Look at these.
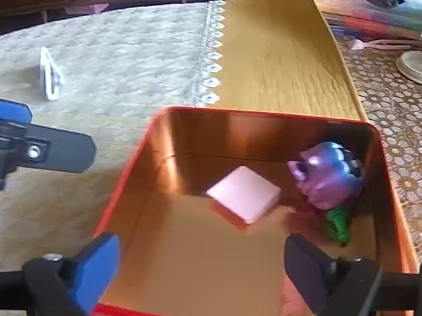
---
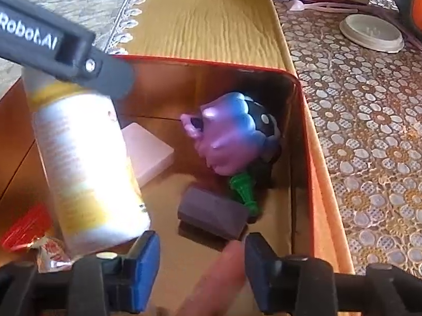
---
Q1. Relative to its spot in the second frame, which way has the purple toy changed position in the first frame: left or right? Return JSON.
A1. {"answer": "right"}

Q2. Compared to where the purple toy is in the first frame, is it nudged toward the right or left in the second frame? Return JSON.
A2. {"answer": "left"}

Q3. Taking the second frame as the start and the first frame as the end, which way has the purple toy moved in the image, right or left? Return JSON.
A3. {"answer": "right"}

